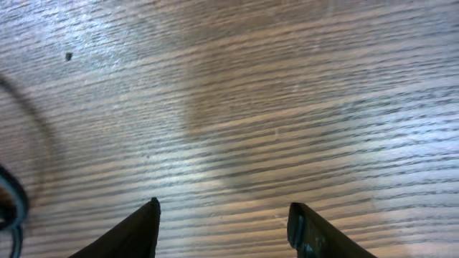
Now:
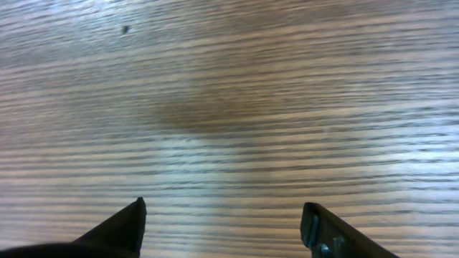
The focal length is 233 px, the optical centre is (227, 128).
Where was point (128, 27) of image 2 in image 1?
[72, 54]
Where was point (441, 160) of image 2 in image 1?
[385, 148]
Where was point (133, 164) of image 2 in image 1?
[99, 186]
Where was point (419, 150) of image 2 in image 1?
[364, 141]
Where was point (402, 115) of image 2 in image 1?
[342, 109]
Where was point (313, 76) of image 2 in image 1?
[254, 82]
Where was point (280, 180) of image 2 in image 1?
[243, 184]
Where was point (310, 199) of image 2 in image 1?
[277, 199]
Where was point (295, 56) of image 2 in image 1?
[233, 65]
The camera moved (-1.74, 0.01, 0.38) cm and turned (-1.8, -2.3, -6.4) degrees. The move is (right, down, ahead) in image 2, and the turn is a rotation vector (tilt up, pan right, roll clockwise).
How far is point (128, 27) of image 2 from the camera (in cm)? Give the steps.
Same point in image 1: (72, 54)
Lens distortion: small
Corrected for the turn = (72, 54) rotated by (1.8, 2.3, 6.4) degrees = (93, 32)
Shift in x = 93 - 128 = -35 px
Pixels from centre = 93 - 227 = -134 px
Depth = (focal length * move right - pixels from centre * move ahead) / shift = (233 * (-1.74) - (-134) * 0.38) / (-35) = (-405.42 - (-50.92)) / (-35) = -354.5 / (-35) = 10.1 cm
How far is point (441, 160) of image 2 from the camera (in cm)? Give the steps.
Same point in image 1: (385, 148)
Lens distortion: small
Corrected for the turn = (385, 148) rotated by (1.8, 2.3, 6.4) degrees = (396, 160)
Shift in x = 396 - 441 = -45 px
Pixels from centre = 396 - 227 = 169 px
Depth = (focal length * move right - pixels from centre * move ahead) / shift = (233 * (-1.74) - 169 * 0.38) / (-45) = (-405.42 - 64.22) / (-45) = -469.64 / (-45) = 10.4 cm
